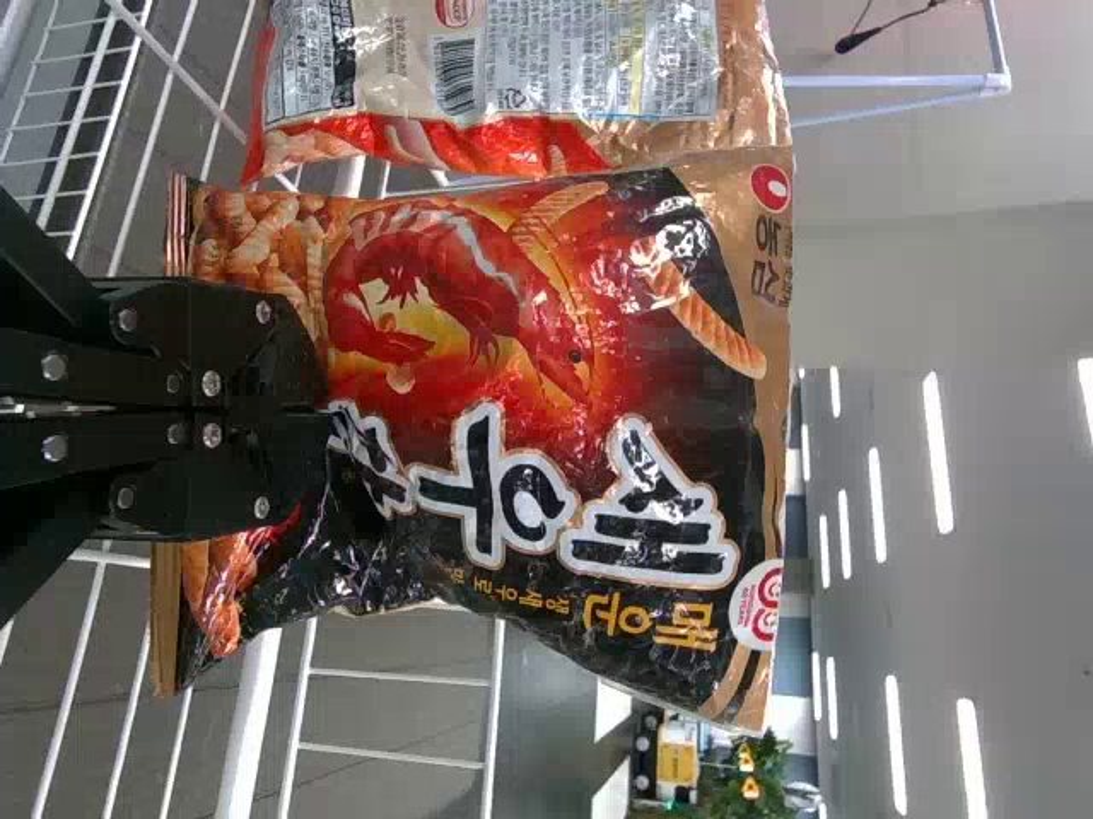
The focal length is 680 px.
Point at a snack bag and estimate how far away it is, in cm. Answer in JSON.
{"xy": [472, 86], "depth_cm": 24.9}
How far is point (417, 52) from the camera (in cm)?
25.7
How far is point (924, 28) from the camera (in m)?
1.391
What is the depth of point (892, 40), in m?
1.400
